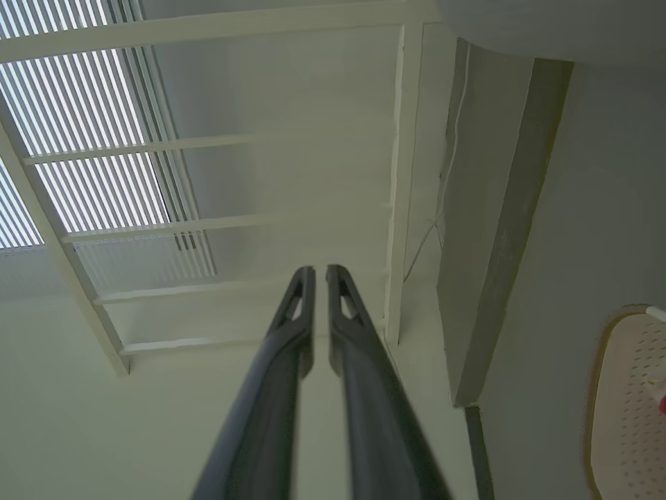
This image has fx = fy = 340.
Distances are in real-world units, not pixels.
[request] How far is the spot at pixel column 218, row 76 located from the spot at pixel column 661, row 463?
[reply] 1021 mm.
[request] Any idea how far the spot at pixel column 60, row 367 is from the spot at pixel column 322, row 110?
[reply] 1137 mm.
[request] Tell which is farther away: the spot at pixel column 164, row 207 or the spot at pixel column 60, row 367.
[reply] The spot at pixel column 60, row 367.
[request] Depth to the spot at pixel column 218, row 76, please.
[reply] 784 mm.
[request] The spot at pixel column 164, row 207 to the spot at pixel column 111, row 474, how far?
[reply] 798 mm.
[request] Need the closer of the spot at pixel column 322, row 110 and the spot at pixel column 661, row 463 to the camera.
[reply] The spot at pixel column 661, row 463.
